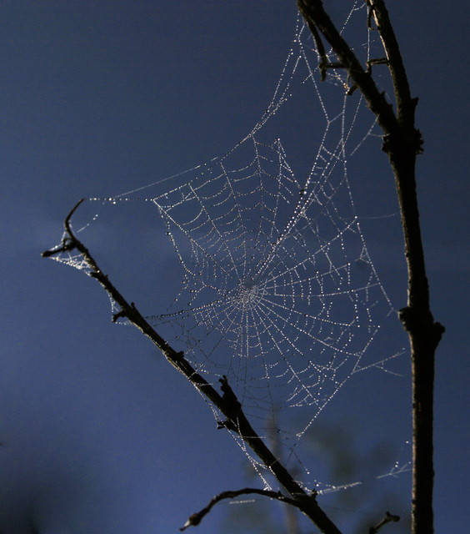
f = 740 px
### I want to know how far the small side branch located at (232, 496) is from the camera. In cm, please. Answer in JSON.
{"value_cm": 42.8}

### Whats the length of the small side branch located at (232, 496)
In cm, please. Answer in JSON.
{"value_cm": 6.6}

